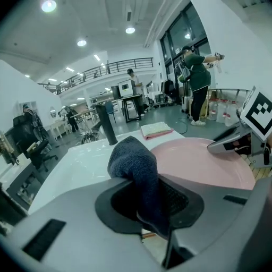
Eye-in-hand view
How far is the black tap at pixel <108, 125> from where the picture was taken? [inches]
13.5

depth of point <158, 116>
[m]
2.448

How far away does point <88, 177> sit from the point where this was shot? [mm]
239

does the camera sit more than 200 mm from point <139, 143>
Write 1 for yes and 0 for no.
0

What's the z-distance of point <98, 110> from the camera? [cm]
30.7

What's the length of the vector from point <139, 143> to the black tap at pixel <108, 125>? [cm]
26.7

